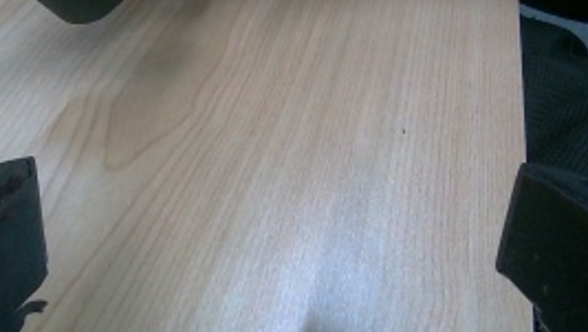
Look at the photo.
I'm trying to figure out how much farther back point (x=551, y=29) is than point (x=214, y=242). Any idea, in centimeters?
By about 15.8 cm.

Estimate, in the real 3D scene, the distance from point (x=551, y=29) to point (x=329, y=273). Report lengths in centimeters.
Best guess: 22.4 cm.

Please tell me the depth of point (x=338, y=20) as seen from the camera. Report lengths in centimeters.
19.4 cm or so.

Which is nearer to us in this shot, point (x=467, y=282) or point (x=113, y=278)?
It looks like point (x=113, y=278) is nearer.

